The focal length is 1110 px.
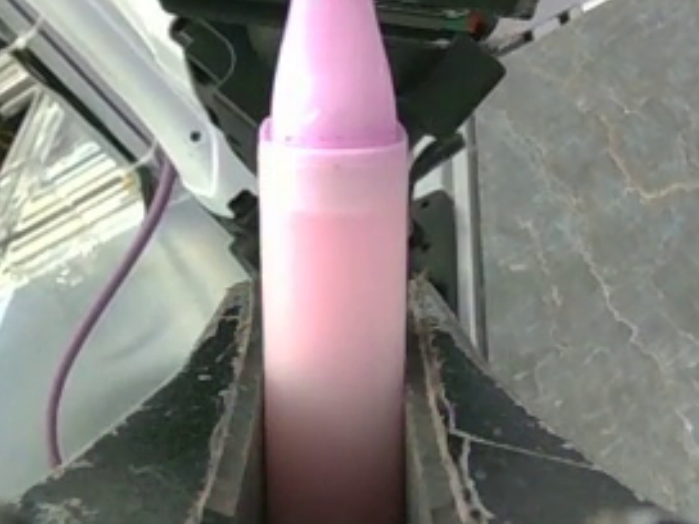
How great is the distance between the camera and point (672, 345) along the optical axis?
523 millimetres

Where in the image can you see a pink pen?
(327,214)

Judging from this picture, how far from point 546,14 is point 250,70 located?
22.36 inches

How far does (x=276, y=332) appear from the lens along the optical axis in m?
0.106

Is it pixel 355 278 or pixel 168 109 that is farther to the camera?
pixel 168 109

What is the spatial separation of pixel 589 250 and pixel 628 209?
3.1 cm

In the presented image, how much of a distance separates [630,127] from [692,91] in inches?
1.58

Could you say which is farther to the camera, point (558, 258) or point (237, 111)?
point (558, 258)

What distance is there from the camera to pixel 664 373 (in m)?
0.515

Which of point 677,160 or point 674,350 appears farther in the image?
point 677,160

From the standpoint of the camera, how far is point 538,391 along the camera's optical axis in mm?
554

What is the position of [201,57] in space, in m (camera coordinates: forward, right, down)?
(0.310, -0.041, -0.058)

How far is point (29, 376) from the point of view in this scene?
0.879 meters

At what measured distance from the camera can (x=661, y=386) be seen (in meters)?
0.511

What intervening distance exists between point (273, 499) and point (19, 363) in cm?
83.9

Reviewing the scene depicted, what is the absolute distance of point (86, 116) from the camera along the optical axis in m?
0.905

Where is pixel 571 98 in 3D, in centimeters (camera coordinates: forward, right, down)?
(69.8, 14.1, -10.4)

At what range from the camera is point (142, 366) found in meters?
0.794
